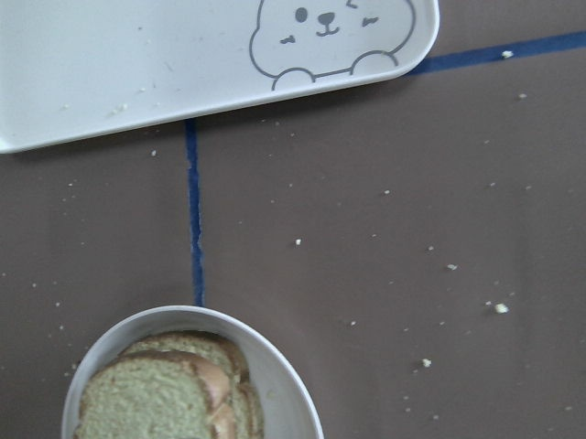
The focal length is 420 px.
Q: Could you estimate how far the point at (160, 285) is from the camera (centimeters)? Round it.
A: 33 centimeters or so.
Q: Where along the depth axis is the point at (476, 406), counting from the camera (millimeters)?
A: The depth is 270 millimeters.
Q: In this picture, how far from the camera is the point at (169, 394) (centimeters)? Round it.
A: That's 27 centimeters.
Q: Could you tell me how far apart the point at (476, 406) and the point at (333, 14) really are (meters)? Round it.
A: Close to 0.28 meters.
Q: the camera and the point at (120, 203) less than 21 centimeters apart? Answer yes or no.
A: No
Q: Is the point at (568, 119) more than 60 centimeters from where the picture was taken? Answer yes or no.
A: No
